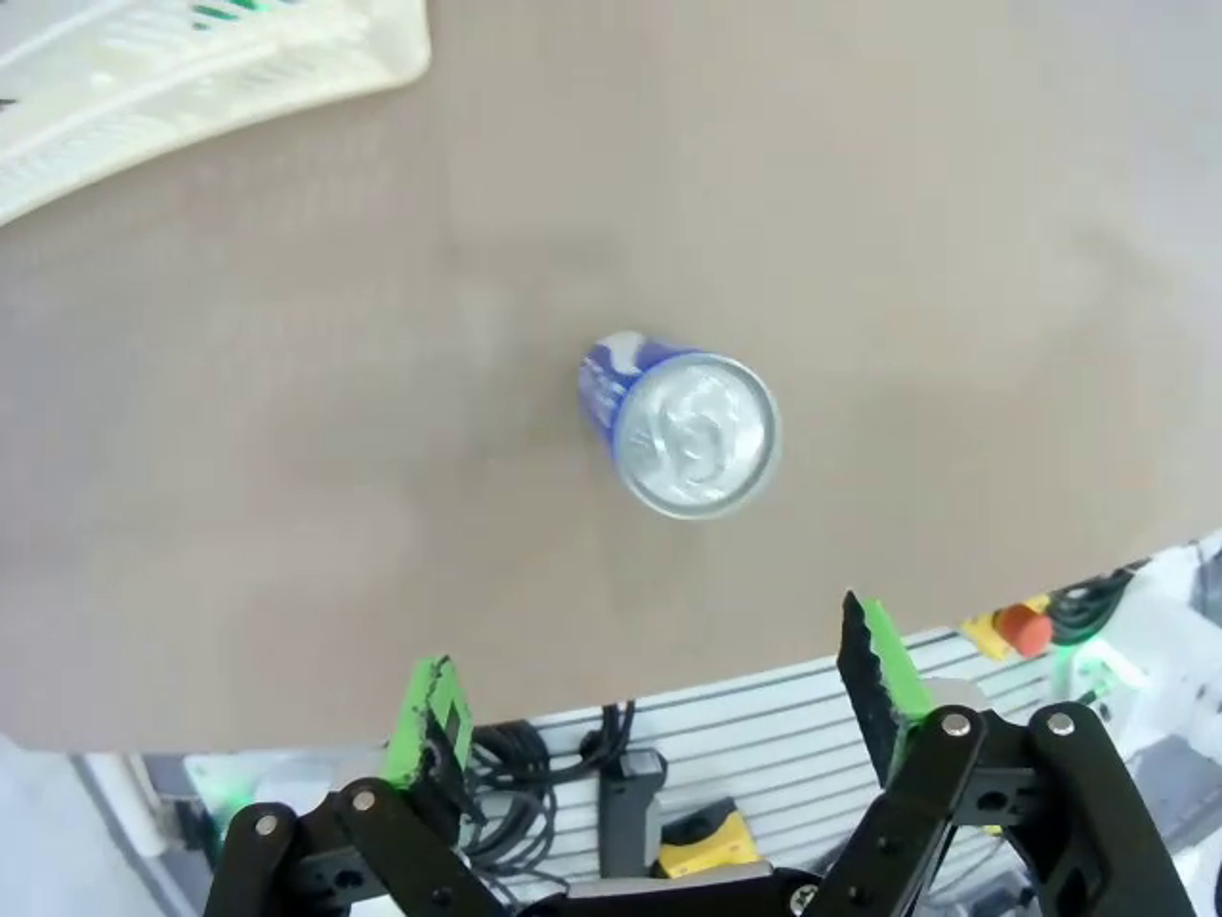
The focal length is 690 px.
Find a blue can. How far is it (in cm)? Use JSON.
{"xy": [678, 430], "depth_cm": 20.7}
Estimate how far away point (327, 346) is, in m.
0.312
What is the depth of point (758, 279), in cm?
33.5
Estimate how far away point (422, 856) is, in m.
0.084
